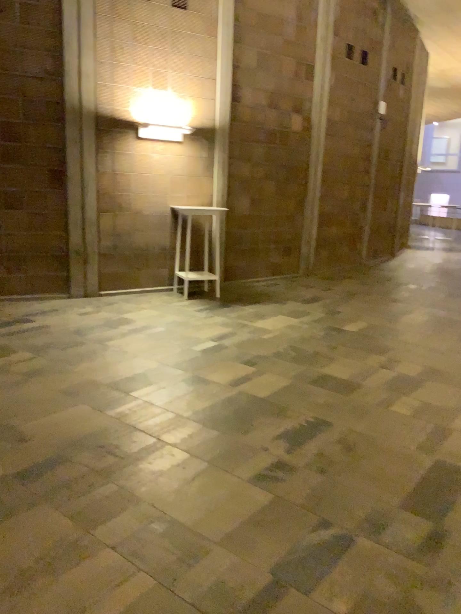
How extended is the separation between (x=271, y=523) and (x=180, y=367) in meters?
2.01

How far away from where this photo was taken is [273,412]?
336cm

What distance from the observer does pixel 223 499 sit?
7.93ft

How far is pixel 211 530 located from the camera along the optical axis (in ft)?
7.19

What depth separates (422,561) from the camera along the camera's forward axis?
6.77 feet

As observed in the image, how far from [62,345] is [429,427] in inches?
119

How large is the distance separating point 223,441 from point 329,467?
2.02 ft

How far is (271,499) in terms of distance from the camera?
7.97 ft

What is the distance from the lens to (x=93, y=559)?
78.6 inches

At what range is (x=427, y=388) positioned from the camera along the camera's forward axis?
386 cm

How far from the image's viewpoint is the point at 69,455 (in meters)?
2.71

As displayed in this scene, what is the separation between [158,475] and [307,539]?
82cm

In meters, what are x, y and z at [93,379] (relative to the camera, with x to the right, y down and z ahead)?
(-1.01, 0.58, 3.79)

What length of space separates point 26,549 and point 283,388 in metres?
2.13

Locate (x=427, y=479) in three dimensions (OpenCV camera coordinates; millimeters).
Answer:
(1024, 929, 2645)

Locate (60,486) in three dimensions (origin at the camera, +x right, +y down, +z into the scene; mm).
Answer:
(-809, 892, 2441)

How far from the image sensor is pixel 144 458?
273 centimetres
